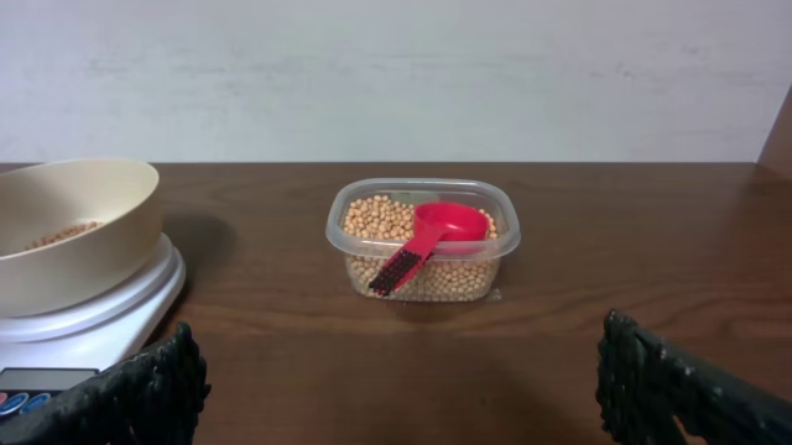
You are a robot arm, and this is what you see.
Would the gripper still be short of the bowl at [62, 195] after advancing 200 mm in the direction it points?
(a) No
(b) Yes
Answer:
(b) Yes
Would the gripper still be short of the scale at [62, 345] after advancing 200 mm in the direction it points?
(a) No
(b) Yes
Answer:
(a) No
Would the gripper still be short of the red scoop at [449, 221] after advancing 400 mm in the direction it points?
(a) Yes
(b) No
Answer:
(b) No
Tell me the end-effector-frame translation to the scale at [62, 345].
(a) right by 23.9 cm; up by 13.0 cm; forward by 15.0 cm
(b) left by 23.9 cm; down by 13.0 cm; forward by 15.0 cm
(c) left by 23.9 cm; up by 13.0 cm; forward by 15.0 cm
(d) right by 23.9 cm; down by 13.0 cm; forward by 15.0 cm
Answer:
(b) left by 23.9 cm; down by 13.0 cm; forward by 15.0 cm
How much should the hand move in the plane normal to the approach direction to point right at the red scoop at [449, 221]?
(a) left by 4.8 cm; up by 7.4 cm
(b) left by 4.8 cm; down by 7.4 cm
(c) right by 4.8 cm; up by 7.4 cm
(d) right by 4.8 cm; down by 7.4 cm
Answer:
(d) right by 4.8 cm; down by 7.4 cm
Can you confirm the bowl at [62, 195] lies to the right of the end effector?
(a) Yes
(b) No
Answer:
(b) No
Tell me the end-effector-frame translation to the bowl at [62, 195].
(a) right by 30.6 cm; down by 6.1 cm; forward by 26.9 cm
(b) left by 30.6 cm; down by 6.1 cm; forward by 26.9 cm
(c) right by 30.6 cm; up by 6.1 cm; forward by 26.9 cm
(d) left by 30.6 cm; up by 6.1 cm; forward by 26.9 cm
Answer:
(b) left by 30.6 cm; down by 6.1 cm; forward by 26.9 cm
